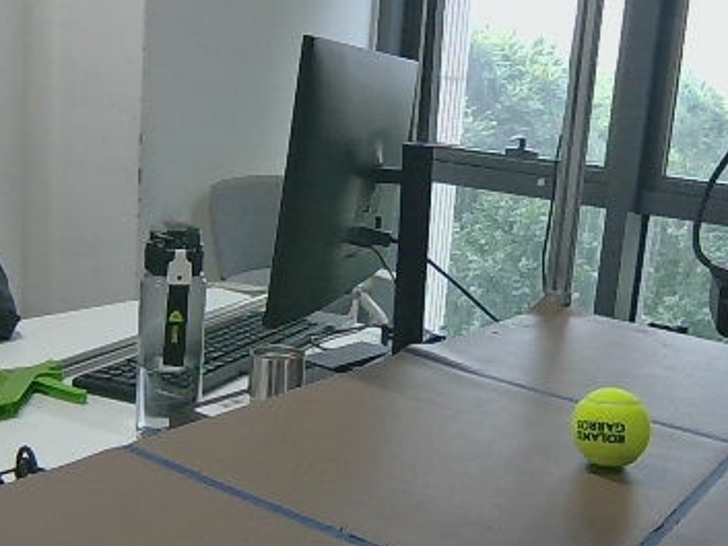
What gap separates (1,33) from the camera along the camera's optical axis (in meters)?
2.505

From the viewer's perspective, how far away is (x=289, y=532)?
660 mm

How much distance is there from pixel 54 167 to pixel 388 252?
57.08 inches

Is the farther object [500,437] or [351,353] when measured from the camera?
[351,353]

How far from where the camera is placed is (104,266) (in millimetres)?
2464

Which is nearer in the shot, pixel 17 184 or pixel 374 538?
pixel 374 538

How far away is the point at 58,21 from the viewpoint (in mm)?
2443

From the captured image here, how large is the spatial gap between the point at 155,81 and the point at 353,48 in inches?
52.24

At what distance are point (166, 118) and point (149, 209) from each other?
0.223 meters

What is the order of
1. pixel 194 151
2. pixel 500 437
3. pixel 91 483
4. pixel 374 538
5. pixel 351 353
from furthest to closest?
pixel 194 151
pixel 351 353
pixel 500 437
pixel 91 483
pixel 374 538

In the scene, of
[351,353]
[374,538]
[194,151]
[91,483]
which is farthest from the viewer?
[194,151]

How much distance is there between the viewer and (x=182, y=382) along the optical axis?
3.435 ft

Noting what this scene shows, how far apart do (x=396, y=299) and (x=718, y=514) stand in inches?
24.99

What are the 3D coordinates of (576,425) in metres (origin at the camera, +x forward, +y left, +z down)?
(0.799, -0.180, 0.130)

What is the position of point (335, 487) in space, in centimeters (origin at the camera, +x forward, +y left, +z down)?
(73.6, 2.1, 16.3)

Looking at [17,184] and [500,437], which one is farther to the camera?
[17,184]

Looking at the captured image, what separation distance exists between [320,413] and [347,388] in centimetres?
7.7

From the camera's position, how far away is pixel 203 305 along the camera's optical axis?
1.059 meters

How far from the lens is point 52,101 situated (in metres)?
2.494

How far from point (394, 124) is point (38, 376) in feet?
1.825

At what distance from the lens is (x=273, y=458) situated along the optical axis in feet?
2.584

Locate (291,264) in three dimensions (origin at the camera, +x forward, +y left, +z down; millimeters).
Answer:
(1063, 78, -9)

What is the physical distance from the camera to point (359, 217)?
124.9 cm
